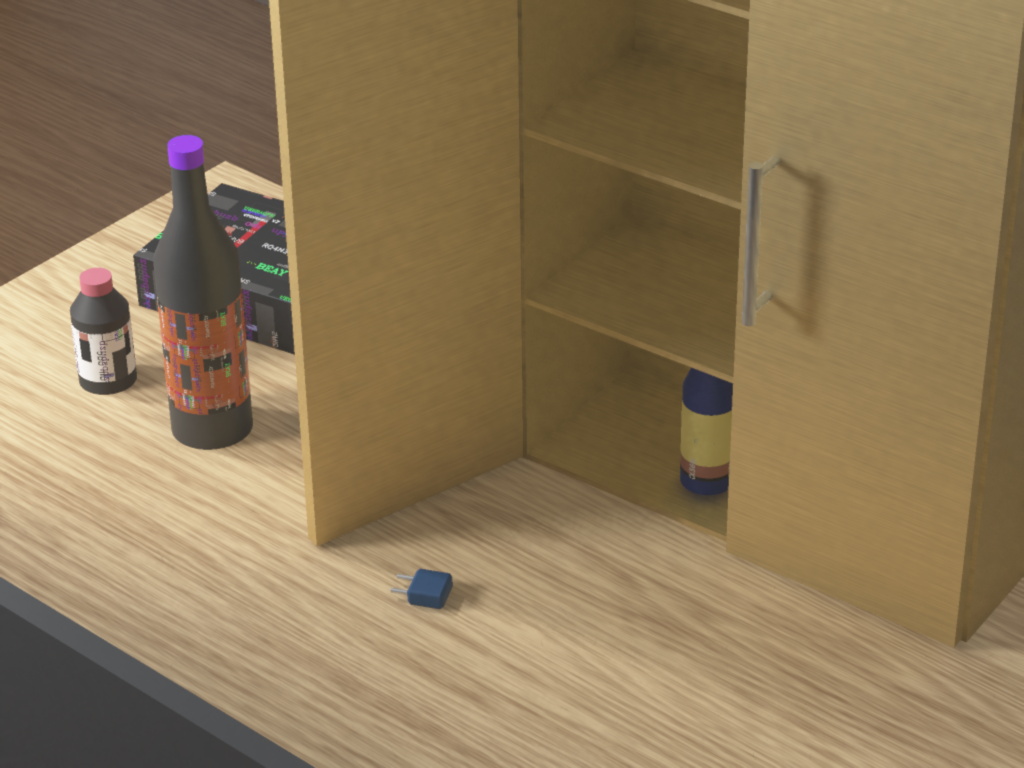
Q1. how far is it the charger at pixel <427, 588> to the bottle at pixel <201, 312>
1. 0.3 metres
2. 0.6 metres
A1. 1.

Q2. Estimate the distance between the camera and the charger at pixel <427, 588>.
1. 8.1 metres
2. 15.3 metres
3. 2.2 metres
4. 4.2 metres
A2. 3.

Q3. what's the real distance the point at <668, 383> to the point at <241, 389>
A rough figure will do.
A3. 0.4 metres

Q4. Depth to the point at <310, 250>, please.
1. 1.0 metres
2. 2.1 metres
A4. 2.

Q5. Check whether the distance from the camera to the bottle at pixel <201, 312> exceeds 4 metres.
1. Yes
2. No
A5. 2.

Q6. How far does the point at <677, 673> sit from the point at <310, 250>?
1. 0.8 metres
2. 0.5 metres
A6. 2.

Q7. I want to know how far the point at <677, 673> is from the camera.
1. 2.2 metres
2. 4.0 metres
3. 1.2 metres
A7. 1.

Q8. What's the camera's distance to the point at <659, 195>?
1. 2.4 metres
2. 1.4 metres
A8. 1.

